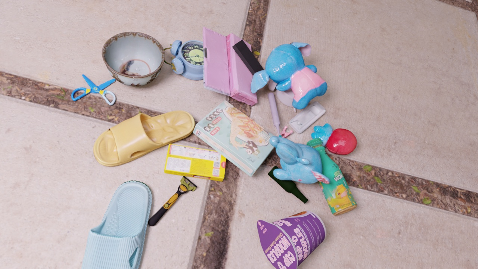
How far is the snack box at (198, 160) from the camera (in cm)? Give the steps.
Opposite edges: (166, 158), (225, 167)
Real span across the view: about 15.4 cm
Span in pixels = sqrt((225 - 166)^2 + (167 - 158)^2) = 60 px
Focal length: about 340 px
Depth = focal length * real span / span in pixels = 340 * 15.4 / 60 = 87.3 cm
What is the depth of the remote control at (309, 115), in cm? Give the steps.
Opposite edges: (292, 129), (321, 105)
Real span across the view: about 11.2 cm
Span in pixels = sqrt((321 - 292)^2 + (129 - 105)^2) = 38 px
Depth = focal length * real span / span in pixels = 340 * 11.2 / 38 = 100.2 cm
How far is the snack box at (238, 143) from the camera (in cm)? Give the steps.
Opposite edges: (207, 114), (265, 159)
Real span across the view: about 19.8 cm
Span in pixels = sqrt((265 - 207)^2 + (159 - 114)^2) = 73 px
Depth = focal length * real span / span in pixels = 340 * 19.8 / 73 = 92.2 cm
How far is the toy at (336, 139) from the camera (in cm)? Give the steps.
Opposite edges: (312, 132), (356, 146)
Real span across the view: about 13.4 cm
Span in pixels = sqrt((356 - 312)^2 + (146 - 132)^2) = 46 px
Depth = focal length * real span / span in pixels = 340 * 13.4 / 46 = 99.0 cm
